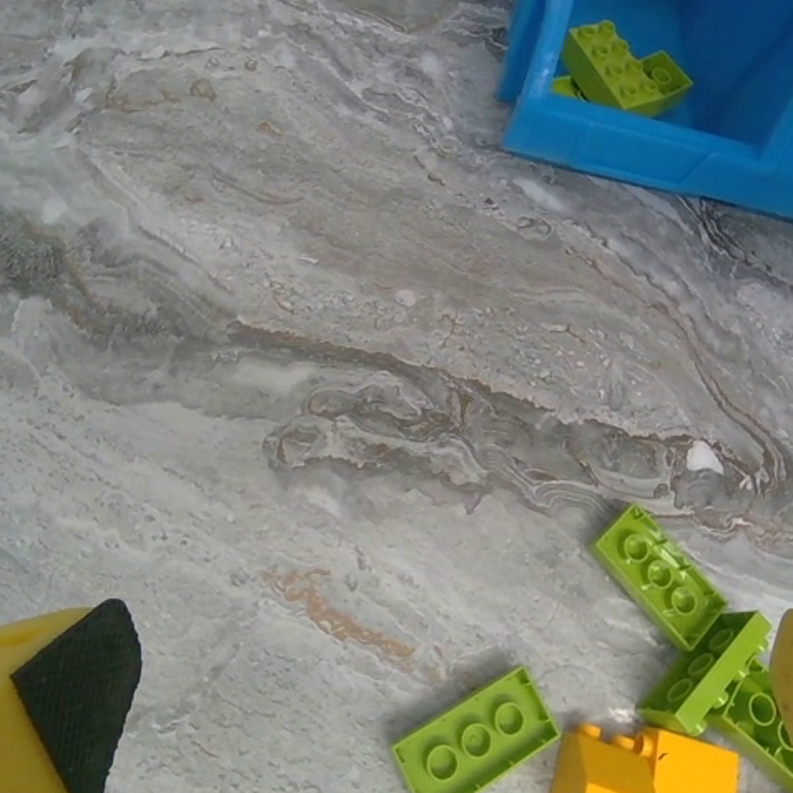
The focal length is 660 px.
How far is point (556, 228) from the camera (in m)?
0.384
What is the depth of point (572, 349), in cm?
35.5
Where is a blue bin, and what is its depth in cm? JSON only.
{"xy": [768, 65], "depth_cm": 36.7}
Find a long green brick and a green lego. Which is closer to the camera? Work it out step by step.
Long green brick: at (702, 674), depth ≈ 27.8 cm
Green lego: at (647, 564), depth ≈ 30.7 cm
Compare the depths: 27.8 < 30.7
Closer: long green brick
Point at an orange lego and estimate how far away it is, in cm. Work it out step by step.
Position in the image: (594, 768)
Endpoints: (557, 761), (647, 761)
Span in pixels = 647 − 557 = 90 px
Real span ≈ 3.7 cm
Depth = focal length × real span / span in pixels = 660 × 3.7 / 90 = 27.1 cm
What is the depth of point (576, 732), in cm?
27.9
